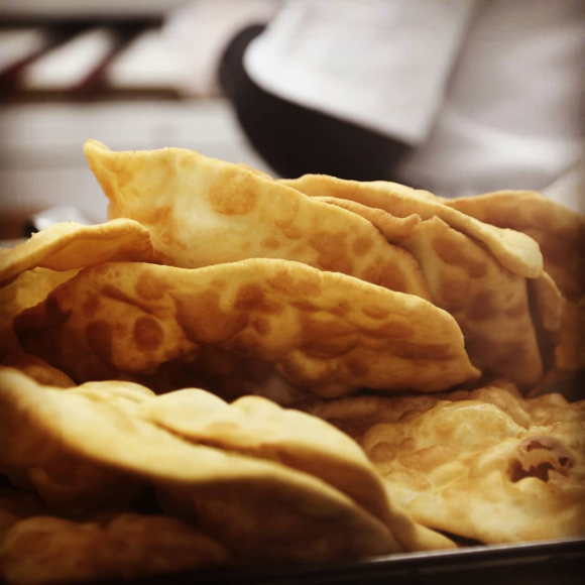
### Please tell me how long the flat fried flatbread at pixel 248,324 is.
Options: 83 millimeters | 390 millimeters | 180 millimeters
180 millimeters

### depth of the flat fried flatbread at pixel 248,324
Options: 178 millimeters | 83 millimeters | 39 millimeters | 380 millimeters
380 millimeters

